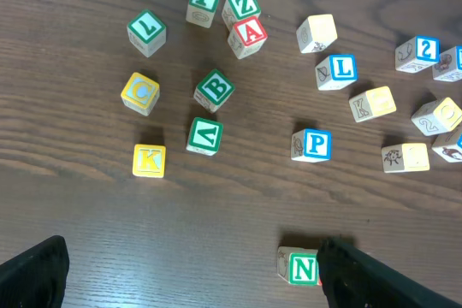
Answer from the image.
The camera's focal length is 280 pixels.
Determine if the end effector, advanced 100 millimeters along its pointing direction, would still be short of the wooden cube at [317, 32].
yes
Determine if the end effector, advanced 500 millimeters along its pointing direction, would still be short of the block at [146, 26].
no
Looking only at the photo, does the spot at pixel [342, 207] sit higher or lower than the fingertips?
higher
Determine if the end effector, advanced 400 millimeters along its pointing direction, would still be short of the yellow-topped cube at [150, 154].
no
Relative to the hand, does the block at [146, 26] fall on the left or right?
left
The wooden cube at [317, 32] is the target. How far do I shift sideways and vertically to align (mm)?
right: 141 millimeters, then up: 58 millimeters
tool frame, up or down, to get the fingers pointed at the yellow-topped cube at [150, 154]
down
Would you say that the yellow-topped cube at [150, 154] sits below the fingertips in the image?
no
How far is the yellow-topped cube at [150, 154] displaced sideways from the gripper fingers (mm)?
left: 39 millimeters
